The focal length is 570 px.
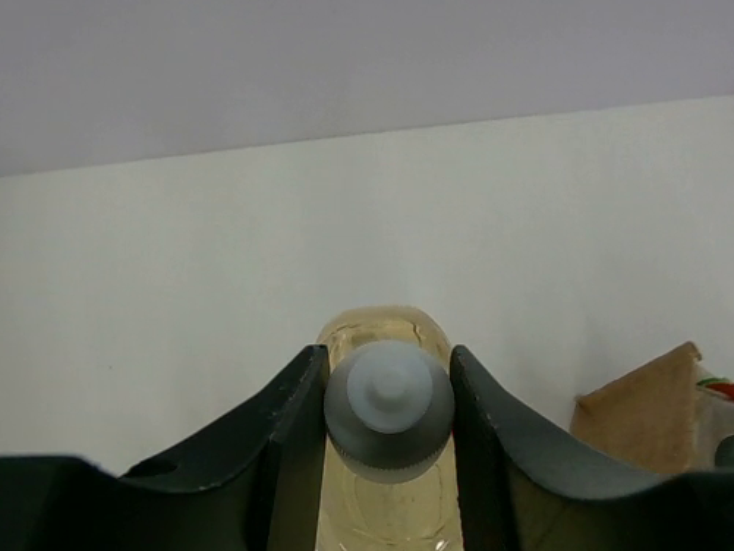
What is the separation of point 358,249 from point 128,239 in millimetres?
205

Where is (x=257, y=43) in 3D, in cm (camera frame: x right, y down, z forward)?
(-8.5, -18.0, 44.7)

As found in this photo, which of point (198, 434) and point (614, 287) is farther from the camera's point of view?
point (614, 287)

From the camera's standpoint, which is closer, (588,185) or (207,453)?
(207,453)

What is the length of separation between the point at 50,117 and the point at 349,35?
0.256m

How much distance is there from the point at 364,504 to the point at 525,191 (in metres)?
0.453

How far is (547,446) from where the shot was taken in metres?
0.082

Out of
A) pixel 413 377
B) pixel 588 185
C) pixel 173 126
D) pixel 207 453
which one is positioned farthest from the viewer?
pixel 588 185

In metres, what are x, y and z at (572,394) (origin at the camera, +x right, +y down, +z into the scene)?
(0.171, 0.100, 0.471)

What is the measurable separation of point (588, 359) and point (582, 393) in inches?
1.23

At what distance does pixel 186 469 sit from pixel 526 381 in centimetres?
43.6

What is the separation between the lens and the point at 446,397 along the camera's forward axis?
0.418 feet

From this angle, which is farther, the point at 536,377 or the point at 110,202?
the point at 110,202

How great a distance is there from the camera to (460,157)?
22.45 inches

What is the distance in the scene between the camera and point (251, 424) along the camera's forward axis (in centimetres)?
9.3

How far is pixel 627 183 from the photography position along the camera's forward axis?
0.566 meters

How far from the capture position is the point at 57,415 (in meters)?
0.446

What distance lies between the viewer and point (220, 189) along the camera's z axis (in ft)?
1.779

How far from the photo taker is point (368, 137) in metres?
0.576

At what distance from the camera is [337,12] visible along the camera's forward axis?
43.5 centimetres

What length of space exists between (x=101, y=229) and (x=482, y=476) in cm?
50.6

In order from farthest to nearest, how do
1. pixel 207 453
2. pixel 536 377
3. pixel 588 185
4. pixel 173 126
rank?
pixel 588 185 → pixel 173 126 → pixel 536 377 → pixel 207 453

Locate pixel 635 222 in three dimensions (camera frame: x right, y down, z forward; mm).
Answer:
(260, -52, 548)
